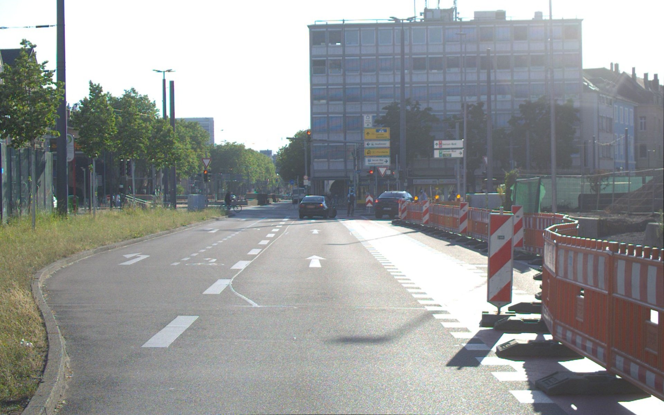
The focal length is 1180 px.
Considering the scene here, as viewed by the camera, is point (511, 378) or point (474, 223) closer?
point (511, 378)

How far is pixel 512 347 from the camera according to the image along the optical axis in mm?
12020

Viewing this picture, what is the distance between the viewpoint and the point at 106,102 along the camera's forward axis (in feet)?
149

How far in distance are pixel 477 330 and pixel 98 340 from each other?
4.31 meters

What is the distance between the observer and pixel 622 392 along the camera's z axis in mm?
8712

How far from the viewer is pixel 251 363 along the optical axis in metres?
10.6

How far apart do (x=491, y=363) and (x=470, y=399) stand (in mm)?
1911

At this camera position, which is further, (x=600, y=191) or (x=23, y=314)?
(x=600, y=191)

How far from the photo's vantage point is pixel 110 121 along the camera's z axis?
44513mm

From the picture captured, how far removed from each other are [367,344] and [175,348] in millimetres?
1969

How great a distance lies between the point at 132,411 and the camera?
27.3 ft

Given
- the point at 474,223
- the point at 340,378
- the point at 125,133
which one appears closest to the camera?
the point at 340,378

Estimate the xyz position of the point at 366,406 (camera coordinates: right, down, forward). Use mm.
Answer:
(266, 1458, 8582)

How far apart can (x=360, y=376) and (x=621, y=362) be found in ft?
7.42

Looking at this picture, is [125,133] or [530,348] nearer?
[530,348]

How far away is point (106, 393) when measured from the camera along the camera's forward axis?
896 centimetres

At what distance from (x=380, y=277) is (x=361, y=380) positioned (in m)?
12.1

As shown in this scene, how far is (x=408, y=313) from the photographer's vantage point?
1553cm

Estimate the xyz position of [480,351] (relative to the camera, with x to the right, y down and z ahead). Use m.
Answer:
(1.49, 1.45, 11.74)

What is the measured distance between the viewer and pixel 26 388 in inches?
336

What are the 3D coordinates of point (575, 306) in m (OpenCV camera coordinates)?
(2.21, 0.92, 10.62)

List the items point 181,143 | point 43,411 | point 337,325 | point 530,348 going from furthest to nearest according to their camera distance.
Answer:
1. point 181,143
2. point 337,325
3. point 530,348
4. point 43,411

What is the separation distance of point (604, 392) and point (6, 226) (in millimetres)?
23297
